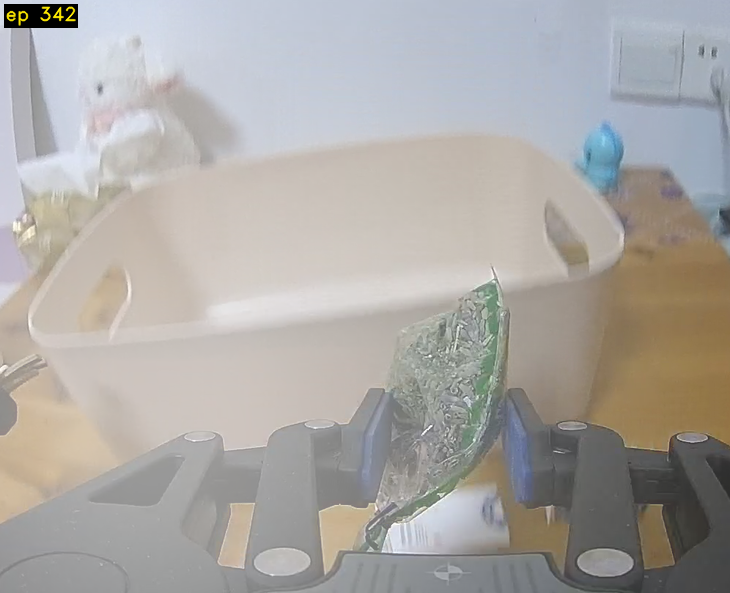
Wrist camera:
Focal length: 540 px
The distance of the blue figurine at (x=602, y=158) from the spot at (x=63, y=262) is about 47.9 centimeters.
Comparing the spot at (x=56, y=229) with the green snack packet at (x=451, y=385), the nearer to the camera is the green snack packet at (x=451, y=385).
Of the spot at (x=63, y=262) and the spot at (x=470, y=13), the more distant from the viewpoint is the spot at (x=470, y=13).
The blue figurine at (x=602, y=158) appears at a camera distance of 50.0 centimeters.
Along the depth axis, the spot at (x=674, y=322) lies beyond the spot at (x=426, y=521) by 10.4 centimeters.
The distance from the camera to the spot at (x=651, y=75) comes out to 50.5 centimeters.
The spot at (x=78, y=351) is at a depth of 20.7 centimeters.
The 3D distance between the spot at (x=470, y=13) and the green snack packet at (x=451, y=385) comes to 51.1 centimeters.
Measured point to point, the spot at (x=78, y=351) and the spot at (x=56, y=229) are 38.0 centimeters apart.
